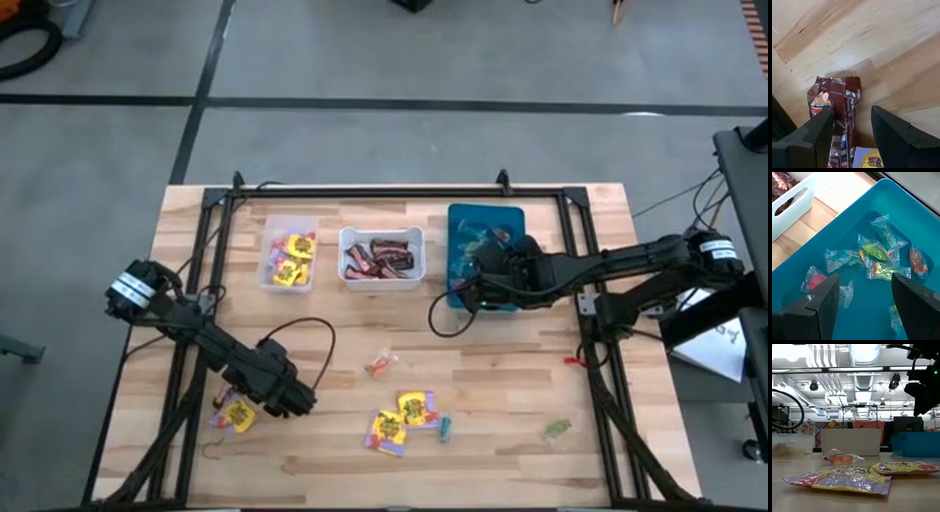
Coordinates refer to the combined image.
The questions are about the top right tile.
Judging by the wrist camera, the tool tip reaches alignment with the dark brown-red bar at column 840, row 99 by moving up.
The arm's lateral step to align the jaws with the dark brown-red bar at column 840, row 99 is one centimetre to the left.
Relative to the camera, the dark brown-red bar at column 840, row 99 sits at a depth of ten centimetres.
